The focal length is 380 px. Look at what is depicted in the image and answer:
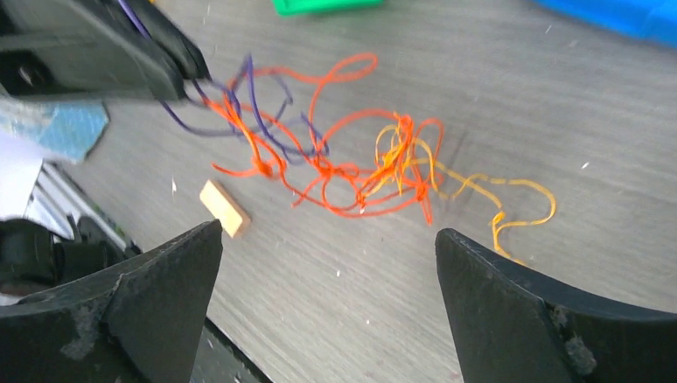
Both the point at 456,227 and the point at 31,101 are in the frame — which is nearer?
the point at 31,101

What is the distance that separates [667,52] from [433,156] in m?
0.165

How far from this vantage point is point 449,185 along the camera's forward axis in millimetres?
307

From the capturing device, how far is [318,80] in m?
0.391

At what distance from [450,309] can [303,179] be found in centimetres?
26.8

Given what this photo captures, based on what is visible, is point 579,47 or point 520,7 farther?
point 520,7

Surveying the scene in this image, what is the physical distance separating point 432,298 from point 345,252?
0.087m

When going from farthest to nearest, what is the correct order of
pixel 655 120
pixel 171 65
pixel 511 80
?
pixel 511 80 > pixel 655 120 > pixel 171 65

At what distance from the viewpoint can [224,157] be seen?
0.449m

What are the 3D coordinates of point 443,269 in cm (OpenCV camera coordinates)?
(3.8, 2.8, 13.8)

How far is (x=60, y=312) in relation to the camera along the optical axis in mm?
62

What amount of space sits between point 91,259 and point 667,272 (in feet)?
1.968

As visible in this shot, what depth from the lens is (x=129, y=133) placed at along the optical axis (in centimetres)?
56.5

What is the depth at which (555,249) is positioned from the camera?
26.2 centimetres

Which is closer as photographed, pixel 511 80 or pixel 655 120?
pixel 655 120

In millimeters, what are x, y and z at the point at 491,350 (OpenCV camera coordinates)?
(39, 41, 97)

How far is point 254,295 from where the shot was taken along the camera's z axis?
394 millimetres

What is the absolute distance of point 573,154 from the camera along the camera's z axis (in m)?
0.265

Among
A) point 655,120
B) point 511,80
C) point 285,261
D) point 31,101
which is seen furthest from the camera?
point 285,261

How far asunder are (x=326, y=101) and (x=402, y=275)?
185 mm

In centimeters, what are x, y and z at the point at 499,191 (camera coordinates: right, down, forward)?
(12.2, 0.0, 28.6)

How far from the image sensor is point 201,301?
0.419 feet

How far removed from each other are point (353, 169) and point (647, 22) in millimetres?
227
